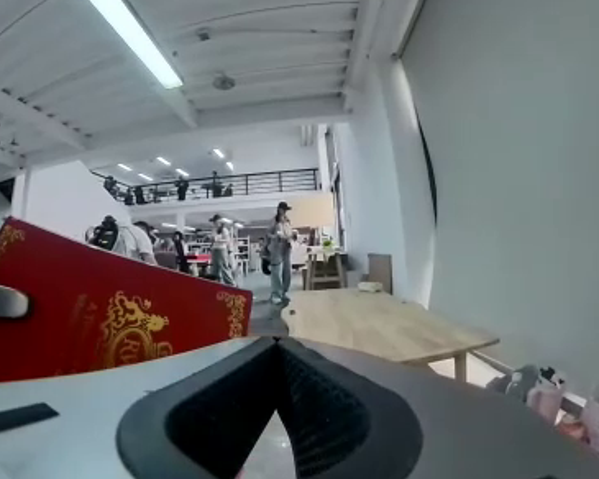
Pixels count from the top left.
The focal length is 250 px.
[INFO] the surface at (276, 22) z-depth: 5.2 ft.
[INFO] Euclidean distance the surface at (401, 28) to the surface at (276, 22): 3.2 ft.
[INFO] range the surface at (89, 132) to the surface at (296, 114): 9.9 ft.
